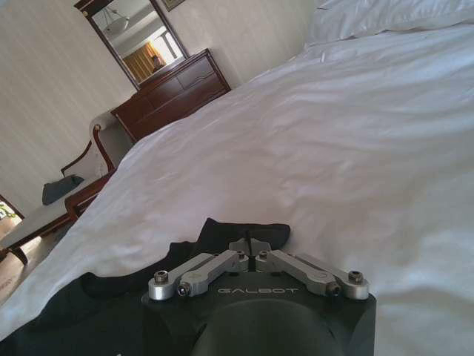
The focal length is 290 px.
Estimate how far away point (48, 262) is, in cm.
68.8
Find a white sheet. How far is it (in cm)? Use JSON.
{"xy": [346, 144], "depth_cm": 41.9}
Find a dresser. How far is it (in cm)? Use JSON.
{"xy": [176, 93], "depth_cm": 275.5}
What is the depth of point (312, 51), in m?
1.139
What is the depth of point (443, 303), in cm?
18.8
